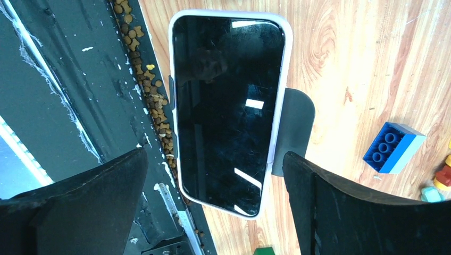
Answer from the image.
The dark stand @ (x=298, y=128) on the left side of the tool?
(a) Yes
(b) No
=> b
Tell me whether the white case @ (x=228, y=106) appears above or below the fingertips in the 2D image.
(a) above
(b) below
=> a
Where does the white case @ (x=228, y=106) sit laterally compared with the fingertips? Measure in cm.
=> Right by 1.0 cm.
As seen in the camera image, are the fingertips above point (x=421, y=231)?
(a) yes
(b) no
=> a
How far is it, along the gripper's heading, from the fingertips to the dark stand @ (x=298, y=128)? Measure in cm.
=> 1.2 cm.
